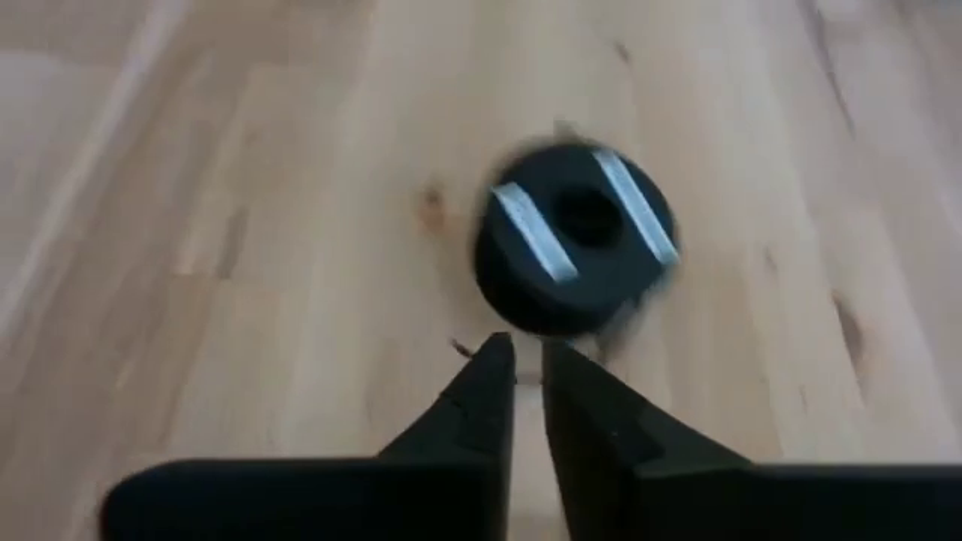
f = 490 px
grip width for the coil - 6.2 centimeters
